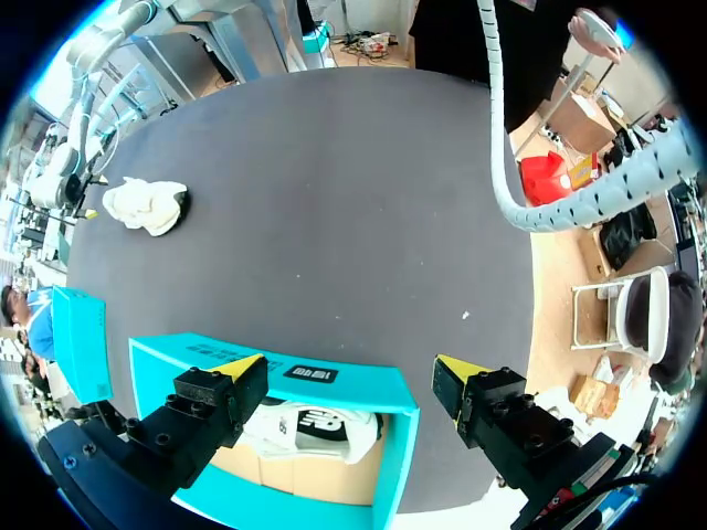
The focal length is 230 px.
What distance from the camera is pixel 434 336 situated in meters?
0.312

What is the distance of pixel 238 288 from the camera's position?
1.133 feet

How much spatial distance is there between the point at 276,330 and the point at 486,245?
35.1cm

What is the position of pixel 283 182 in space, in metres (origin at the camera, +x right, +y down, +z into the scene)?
(-0.116, -0.150, 0.368)

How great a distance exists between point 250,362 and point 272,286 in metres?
0.260

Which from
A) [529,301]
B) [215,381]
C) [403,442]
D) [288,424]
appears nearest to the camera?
[215,381]

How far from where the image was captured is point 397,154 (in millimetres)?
361

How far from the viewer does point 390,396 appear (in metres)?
0.195

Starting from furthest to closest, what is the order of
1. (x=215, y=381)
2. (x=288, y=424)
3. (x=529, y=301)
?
(x=529, y=301), (x=288, y=424), (x=215, y=381)

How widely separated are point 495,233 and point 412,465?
16.17 inches

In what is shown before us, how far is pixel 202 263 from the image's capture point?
359mm

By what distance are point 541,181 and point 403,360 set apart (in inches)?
54.80

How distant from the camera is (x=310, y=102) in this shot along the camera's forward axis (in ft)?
1.306

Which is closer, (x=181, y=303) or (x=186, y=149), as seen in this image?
(x=181, y=303)

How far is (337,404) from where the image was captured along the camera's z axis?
0.177m

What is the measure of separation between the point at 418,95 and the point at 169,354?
62.4 centimetres

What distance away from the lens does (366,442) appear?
0.656ft

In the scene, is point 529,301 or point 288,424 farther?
point 529,301

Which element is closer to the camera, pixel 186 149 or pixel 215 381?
pixel 215 381

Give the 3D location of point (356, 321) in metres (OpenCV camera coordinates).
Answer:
(0.007, 0.072, 0.324)

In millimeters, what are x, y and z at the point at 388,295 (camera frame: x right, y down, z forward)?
(52, 35, 326)

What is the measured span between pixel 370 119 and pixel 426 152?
0.127 meters

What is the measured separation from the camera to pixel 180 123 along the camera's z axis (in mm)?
441
